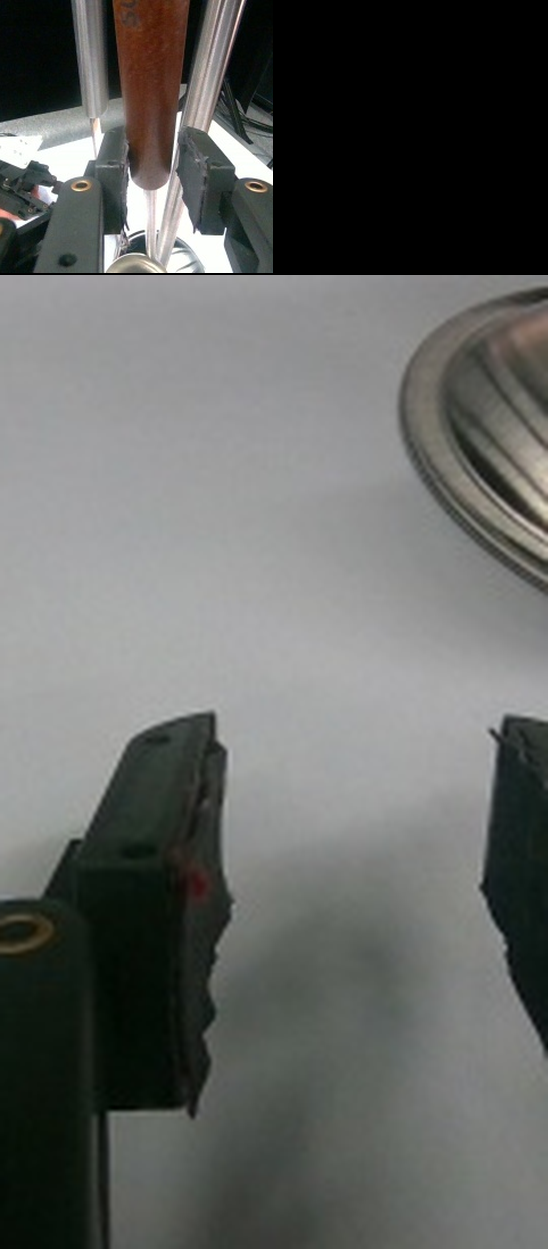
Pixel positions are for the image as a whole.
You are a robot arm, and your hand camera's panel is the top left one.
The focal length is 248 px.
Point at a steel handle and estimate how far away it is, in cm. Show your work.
Pixel: (89, 57)
Endpoints: (78, 60), (105, 57)
Size in pixels = sqrt((105 - 78)**2 + (60 - 57)**2) = 27 px
True size ~ 1.5 cm
Depth = focal length * true size / size in pixels = 248 * 1.5 / 27 = 13.8 cm
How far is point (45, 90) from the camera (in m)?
1.301
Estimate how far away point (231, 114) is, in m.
1.497
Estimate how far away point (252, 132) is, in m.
1.543
